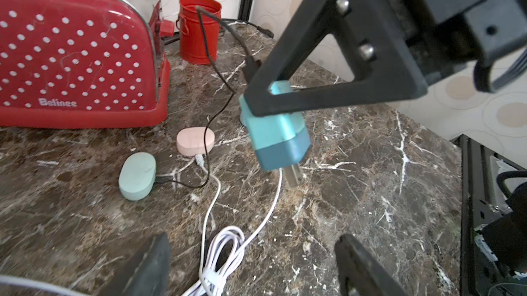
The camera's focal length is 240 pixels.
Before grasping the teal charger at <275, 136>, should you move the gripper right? yes
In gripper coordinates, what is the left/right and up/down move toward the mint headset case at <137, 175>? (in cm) It's 14.6 cm left and 11.8 cm down.
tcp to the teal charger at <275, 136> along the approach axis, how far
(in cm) 5.0 cm or so.
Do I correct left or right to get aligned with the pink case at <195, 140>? The answer is left.
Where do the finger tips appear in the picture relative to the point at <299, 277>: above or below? The finger tips appear above the point at <299, 277> in the picture.
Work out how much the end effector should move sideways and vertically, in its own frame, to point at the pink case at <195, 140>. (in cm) It's 8.5 cm left and 11.5 cm down in the gripper's frame.
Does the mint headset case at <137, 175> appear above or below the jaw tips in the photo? The mint headset case at <137, 175> appears above the jaw tips in the photo.
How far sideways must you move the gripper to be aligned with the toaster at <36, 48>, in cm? Roughly 25.1 cm left for the toaster at <36, 48>.
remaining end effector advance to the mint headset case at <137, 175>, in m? The mint headset case at <137, 175>: 0.176 m.
